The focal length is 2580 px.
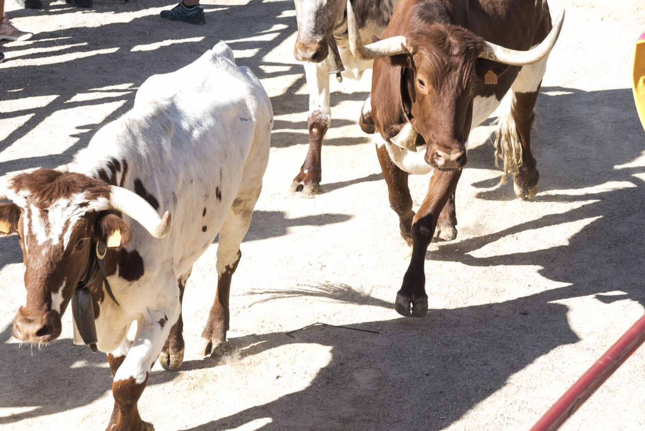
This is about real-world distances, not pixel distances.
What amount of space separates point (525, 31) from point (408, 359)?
2817 mm

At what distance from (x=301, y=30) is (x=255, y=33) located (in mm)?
3812

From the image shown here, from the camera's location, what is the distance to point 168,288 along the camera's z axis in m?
10.4

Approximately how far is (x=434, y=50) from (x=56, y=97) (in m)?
4.68

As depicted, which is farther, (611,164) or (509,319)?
(611,164)

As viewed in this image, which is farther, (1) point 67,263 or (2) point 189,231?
(2) point 189,231

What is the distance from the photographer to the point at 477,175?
15333mm

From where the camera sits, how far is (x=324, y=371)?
38.3ft

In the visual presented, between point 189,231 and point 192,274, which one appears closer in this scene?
point 189,231

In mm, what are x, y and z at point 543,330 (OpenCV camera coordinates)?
(1061, 551, 12413)

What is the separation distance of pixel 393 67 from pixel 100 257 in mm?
3373

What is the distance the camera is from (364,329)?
40.4ft

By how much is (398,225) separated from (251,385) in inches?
114

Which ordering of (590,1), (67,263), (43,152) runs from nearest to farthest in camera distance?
(67,263)
(43,152)
(590,1)

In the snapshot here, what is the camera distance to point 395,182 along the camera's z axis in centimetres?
1312

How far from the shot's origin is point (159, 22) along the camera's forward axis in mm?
18413

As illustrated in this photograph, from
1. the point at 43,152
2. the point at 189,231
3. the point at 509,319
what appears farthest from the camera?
the point at 43,152

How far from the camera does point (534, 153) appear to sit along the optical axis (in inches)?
626

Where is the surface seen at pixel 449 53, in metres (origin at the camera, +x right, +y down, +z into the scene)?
(0.59, -0.76, 12.06)

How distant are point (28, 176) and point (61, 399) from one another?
81.7 inches

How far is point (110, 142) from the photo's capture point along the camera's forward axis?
10016 mm

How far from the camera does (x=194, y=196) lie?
35.1ft

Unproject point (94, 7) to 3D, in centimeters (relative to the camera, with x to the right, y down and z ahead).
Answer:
(-166, -151, 1885)
